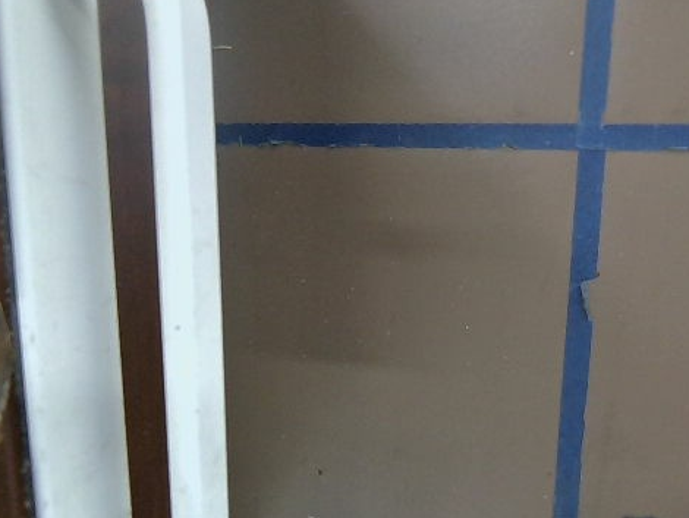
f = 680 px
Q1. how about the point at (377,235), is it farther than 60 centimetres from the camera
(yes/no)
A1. no

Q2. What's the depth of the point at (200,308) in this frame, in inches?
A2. 6.2 inches

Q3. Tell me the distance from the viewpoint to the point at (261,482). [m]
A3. 0.319 metres

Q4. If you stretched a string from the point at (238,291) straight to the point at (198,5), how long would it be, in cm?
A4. 17.1 centimetres

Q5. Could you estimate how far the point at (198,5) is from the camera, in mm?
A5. 157 millimetres

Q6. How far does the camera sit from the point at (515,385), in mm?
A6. 275 millimetres

